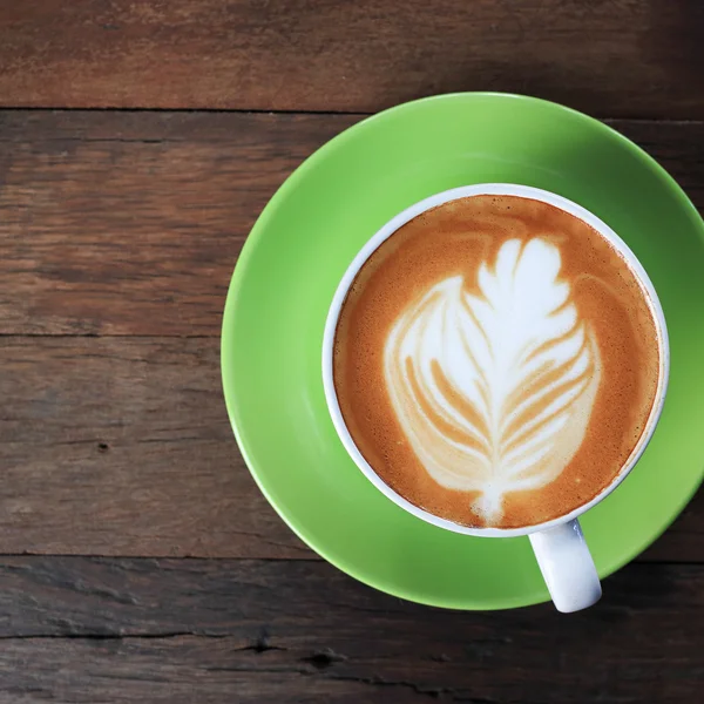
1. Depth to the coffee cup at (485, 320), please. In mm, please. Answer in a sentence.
The depth is 352 mm.
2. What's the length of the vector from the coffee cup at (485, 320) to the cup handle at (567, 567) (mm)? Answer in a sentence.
I get 73 mm.
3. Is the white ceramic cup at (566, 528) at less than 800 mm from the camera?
Yes
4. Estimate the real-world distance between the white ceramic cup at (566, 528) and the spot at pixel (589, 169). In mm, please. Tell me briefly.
Estimated: 108 mm.
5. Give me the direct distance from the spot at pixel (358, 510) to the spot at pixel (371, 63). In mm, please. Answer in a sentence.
It's about 149 mm.
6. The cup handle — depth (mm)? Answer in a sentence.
It's 335 mm away.
